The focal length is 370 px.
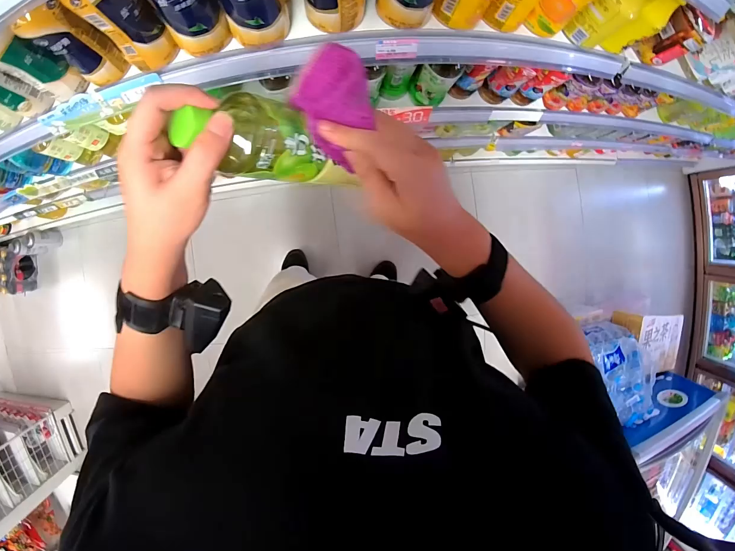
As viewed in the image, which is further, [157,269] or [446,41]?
[446,41]

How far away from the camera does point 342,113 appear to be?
246 millimetres

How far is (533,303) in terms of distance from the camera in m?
0.355

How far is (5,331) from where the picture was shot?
119.6 centimetres

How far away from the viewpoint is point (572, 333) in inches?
14.00

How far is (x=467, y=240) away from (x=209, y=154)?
8.65 inches

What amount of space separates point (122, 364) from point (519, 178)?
142.3 centimetres

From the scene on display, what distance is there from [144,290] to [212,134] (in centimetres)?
13.8

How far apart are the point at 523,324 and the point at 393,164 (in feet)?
0.733

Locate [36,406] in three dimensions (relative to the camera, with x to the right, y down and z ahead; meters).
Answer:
(-1.502, 0.654, 1.104)

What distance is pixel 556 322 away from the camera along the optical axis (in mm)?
355

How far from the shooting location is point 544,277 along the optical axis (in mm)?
1463

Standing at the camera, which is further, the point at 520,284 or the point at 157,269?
the point at 520,284

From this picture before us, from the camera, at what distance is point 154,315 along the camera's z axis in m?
0.259

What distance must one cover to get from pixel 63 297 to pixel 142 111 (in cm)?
170.9

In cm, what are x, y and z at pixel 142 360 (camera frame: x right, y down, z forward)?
(-20.8, 8.3, 29.2)

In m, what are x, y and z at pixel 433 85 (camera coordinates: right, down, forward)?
(0.116, -0.295, 0.519)

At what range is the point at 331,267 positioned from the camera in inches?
54.26

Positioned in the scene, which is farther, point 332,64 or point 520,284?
point 520,284

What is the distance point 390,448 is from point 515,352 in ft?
0.812

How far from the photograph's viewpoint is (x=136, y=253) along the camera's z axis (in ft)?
0.756
